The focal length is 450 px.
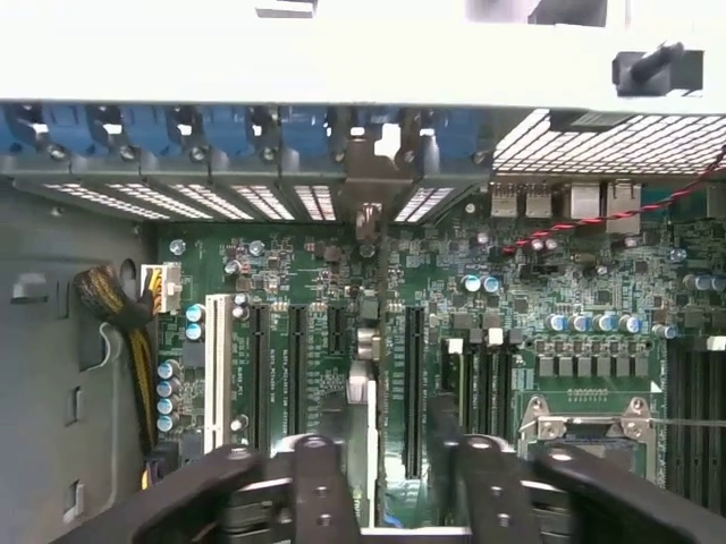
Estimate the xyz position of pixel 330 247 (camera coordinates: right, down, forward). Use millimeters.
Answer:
(-17, -16, 237)

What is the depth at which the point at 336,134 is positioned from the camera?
12.9 cm

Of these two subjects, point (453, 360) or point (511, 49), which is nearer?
point (511, 49)

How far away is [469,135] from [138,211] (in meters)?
0.15

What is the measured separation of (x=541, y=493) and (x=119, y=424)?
19.6 centimetres

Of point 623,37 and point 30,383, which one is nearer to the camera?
point 623,37

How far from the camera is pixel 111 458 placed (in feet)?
0.68

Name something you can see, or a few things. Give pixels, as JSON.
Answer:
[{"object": "gpu", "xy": [360, 431]}]

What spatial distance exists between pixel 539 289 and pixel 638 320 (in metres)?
0.06

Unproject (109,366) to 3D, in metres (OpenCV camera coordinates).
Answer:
(-0.116, 0.041, 0.204)

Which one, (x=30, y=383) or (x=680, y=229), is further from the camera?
(x=680, y=229)

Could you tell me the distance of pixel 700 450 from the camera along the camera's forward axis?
24.1 centimetres

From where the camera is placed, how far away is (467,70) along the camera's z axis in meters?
0.09

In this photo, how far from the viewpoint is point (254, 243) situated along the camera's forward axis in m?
0.24

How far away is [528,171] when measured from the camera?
0.20 meters

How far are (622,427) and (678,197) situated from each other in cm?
12.7

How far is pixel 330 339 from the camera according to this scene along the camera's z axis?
22.7cm

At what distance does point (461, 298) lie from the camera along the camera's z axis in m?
0.24
